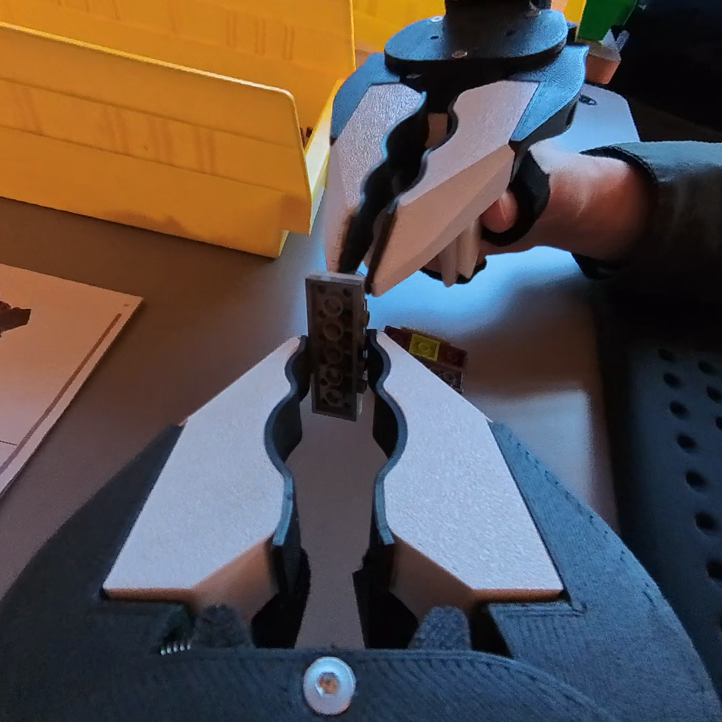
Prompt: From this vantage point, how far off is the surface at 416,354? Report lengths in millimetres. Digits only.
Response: 241

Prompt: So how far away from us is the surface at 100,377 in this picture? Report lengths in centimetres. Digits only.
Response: 20.4

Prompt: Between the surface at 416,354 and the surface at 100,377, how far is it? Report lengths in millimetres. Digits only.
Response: 159

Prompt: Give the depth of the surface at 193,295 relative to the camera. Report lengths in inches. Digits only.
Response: 9.9

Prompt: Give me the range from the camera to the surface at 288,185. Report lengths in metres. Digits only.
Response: 0.240

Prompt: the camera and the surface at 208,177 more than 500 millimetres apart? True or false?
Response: false

